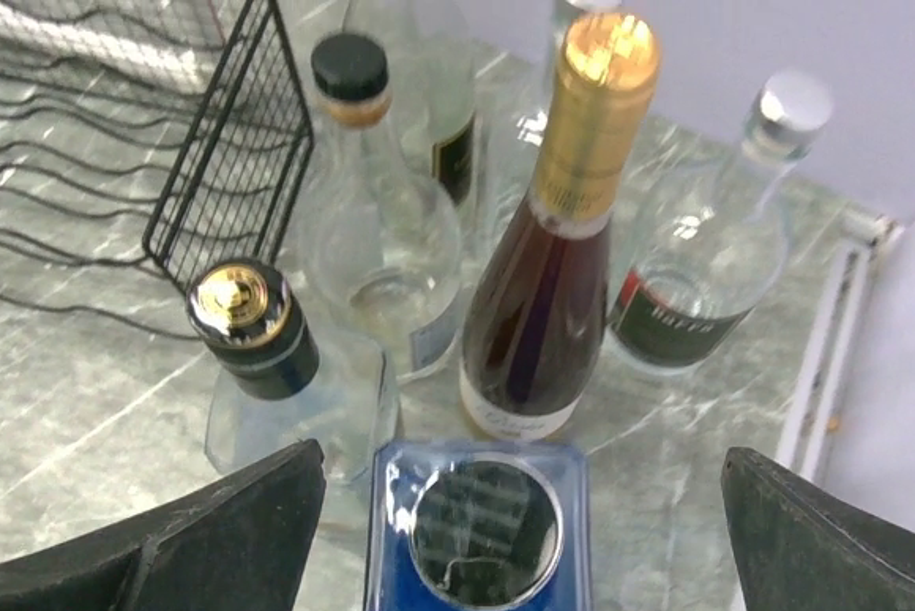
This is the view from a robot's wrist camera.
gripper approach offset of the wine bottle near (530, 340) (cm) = 13
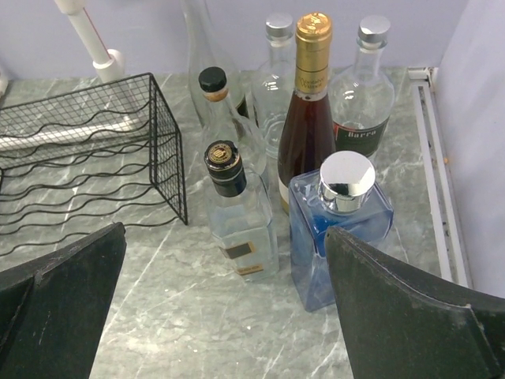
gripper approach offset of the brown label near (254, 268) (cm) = 12
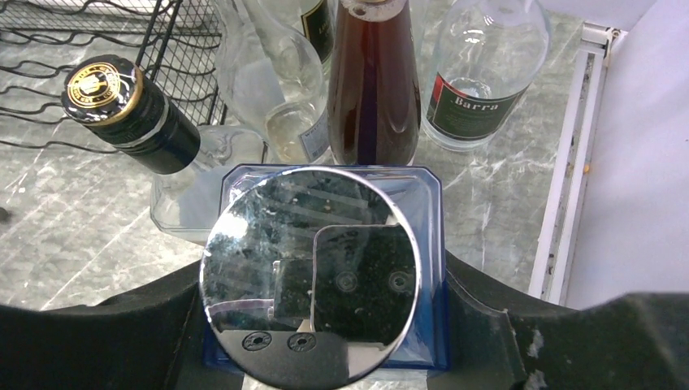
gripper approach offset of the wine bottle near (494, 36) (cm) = 19
